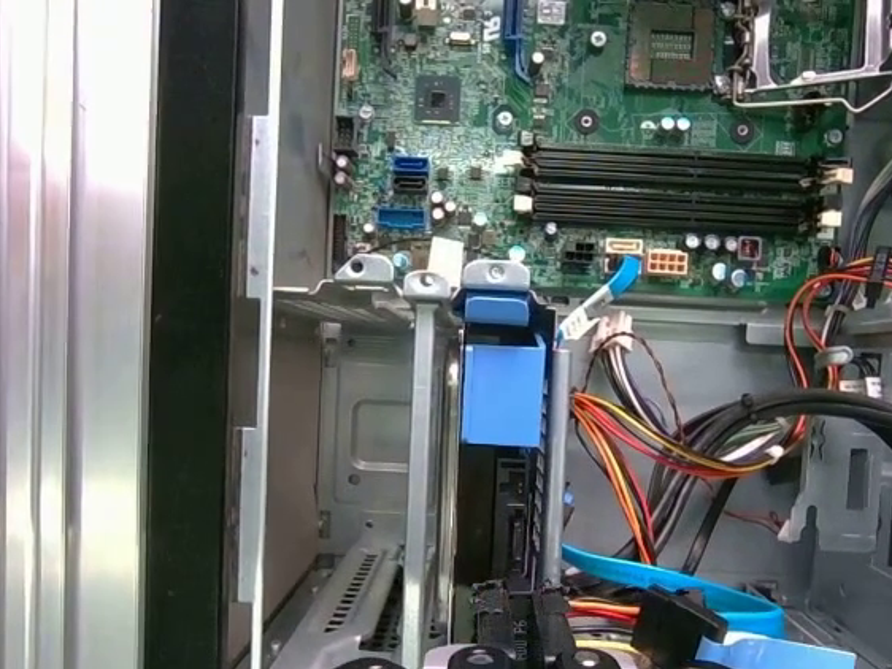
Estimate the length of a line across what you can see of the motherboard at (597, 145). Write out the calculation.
Actual size ≈ 24.5 cm
Endpoints: (336, 136), (844, 155)
Size in the image = √((844 − 336)² + (155 − 136)²) = 508 px
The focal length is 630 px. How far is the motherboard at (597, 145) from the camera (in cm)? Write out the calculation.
Distance from the camera = focal length × actual size ÷ size in the image = 630 × 24.5 ÷ 508 = 30.4 cm
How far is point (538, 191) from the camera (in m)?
0.298
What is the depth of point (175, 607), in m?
0.153
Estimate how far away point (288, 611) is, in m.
0.247
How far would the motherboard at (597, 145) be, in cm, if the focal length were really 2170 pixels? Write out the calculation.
Distance from the camera = focal length × actual size ÷ size in the image = 2170 × 24.5 ÷ 508 = 104.7 cm
